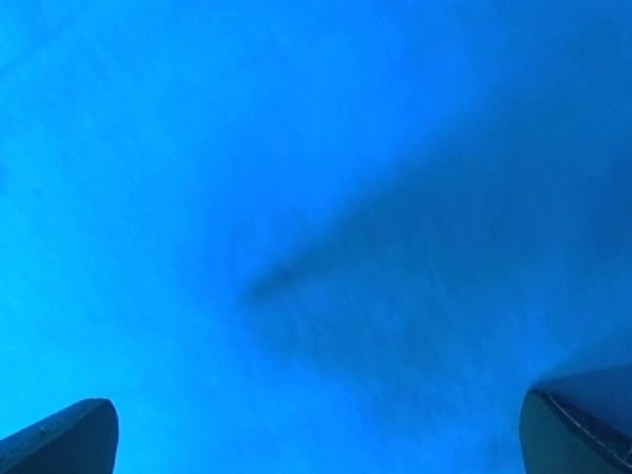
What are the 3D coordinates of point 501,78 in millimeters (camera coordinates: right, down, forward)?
(30, -26, 119)

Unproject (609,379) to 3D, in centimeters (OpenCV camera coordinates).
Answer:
(5.8, 2.8, 13.7)

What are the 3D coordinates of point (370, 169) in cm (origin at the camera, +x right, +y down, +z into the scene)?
(1.0, -1.3, 13.7)

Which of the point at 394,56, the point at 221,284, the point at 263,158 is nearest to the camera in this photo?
the point at 394,56

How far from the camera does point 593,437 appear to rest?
0.357ft

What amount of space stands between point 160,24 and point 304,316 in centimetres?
6.8

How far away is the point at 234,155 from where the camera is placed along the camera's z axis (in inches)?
5.86

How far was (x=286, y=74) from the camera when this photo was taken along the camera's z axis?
135 mm

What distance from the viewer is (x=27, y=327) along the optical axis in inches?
8.21

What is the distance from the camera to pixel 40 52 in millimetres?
158

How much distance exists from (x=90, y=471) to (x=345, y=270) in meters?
0.064

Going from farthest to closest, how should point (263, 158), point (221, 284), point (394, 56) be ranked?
point (221, 284), point (263, 158), point (394, 56)

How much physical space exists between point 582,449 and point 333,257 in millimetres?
65

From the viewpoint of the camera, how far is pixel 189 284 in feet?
0.565

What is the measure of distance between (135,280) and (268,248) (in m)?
0.042

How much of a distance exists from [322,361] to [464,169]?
0.200ft

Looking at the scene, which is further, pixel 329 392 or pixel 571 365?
pixel 329 392

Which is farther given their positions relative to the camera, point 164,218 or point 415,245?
point 164,218

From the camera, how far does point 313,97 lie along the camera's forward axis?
5.31 inches

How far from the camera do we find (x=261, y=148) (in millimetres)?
145

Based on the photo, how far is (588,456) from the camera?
0.345ft

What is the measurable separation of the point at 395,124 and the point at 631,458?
6.9 cm
